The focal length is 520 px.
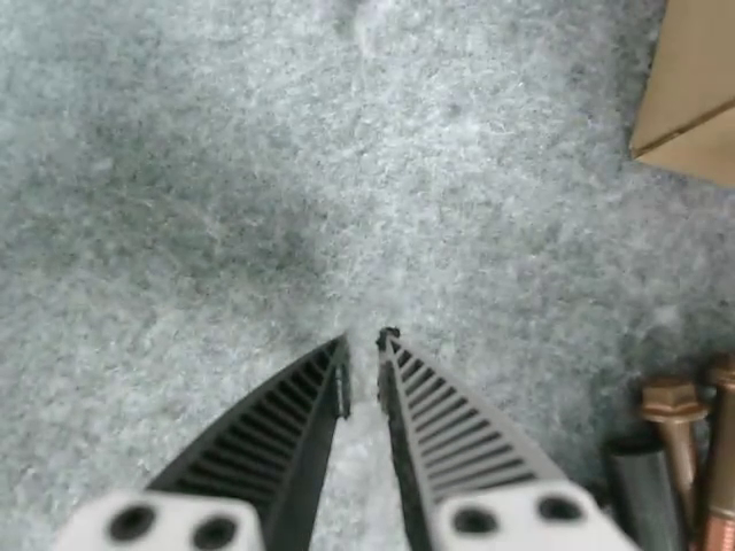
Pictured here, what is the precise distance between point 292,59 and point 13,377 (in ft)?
0.43

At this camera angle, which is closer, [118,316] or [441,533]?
[441,533]

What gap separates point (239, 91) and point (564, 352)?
0.13 metres

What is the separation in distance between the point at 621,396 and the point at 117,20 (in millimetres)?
203

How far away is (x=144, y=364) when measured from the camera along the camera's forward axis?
16.1 centimetres

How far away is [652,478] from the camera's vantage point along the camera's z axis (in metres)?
0.16

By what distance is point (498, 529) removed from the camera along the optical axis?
72mm

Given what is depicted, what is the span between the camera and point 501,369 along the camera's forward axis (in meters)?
0.16

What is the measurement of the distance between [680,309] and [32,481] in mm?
208

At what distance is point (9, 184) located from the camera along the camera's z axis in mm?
164

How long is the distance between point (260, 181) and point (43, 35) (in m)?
0.09

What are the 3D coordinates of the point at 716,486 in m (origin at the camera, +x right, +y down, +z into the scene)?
(0.104, 0.063, 0.154)

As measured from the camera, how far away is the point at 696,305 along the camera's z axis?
0.550ft

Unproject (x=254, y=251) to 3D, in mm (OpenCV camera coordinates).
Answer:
(-36, -7, 165)

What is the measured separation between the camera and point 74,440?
15.8 centimetres

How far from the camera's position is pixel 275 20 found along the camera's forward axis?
0.17 m

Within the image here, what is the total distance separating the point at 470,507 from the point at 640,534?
11.7 centimetres

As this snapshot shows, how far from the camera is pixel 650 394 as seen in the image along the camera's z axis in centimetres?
15.9

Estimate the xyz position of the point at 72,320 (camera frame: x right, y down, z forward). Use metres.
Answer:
(-0.091, 0.014, 0.161)

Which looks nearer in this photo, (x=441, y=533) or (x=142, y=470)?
(x=441, y=533)

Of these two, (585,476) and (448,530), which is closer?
(448,530)
